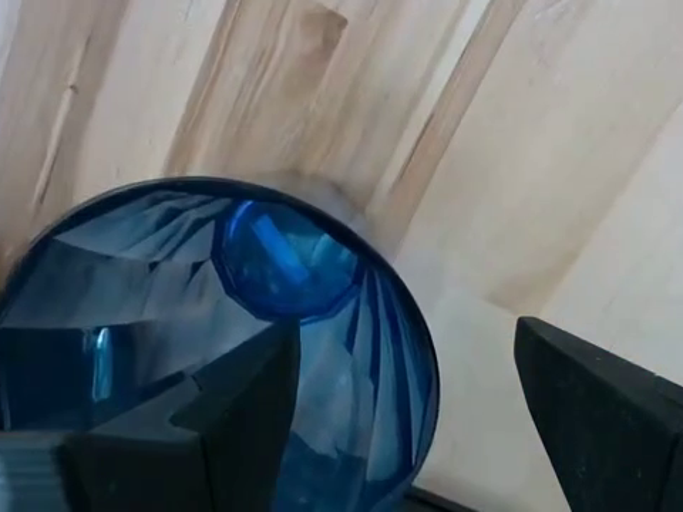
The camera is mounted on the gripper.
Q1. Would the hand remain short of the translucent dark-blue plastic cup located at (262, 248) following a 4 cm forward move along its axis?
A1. yep

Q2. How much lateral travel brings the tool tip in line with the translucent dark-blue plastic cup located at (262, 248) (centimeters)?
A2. 5.7 cm left

